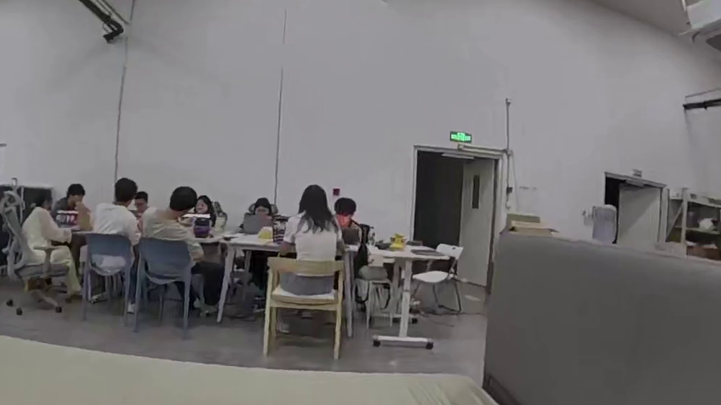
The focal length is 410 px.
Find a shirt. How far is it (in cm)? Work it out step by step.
Pixel: (160, 226)
Opposite edges: (143, 217), (202, 247)
Size in pixels = √((202 - 143)² + (247 - 217)²) = 66 px
Real size ≈ 51.8 cm
Depth = focal length × real size / size in pixels = 410 × 51.8 / 66 = 321.8 cm
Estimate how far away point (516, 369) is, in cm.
104.5
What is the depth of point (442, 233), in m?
6.819
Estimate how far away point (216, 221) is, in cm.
458.7
